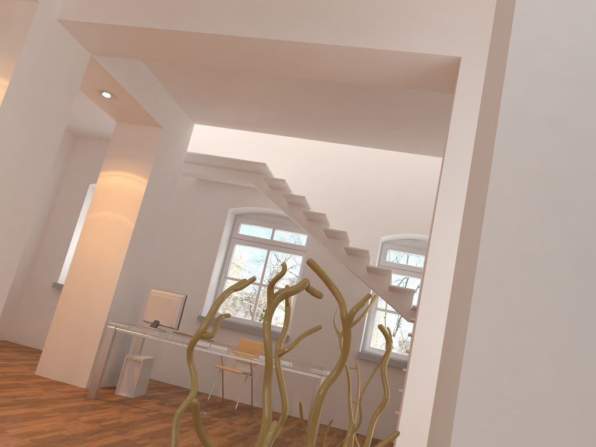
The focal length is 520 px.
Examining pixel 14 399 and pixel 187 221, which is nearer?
pixel 14 399

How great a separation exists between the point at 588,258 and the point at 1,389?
4999mm

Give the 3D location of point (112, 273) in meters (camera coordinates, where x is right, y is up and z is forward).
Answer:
(-2.05, -0.56, 5.70)

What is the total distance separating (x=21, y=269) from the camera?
7.89 meters

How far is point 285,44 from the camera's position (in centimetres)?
375

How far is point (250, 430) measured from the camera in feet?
17.0

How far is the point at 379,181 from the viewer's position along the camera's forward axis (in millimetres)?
7430

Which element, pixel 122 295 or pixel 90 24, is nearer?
pixel 90 24

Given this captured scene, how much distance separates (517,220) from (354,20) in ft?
10.8

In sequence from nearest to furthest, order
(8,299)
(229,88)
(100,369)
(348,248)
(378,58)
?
(378,58) → (100,369) → (229,88) → (348,248) → (8,299)

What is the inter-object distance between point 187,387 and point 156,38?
4869mm

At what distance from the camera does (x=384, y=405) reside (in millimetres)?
977

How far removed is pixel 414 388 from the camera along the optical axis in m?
2.95

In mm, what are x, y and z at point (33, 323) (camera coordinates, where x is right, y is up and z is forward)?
(-4010, -1522, 7824)

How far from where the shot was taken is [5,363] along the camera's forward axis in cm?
582

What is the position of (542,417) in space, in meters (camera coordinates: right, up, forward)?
(0.30, -0.24, 0.63)

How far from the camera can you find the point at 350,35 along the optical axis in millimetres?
3617

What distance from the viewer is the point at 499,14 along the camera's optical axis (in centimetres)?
104

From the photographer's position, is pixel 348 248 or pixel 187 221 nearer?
pixel 348 248

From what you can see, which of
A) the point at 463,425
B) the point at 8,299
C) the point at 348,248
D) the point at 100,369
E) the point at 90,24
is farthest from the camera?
the point at 8,299

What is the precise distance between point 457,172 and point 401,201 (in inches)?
161

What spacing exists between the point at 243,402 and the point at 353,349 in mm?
1651

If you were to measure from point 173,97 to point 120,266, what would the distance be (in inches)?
81.8
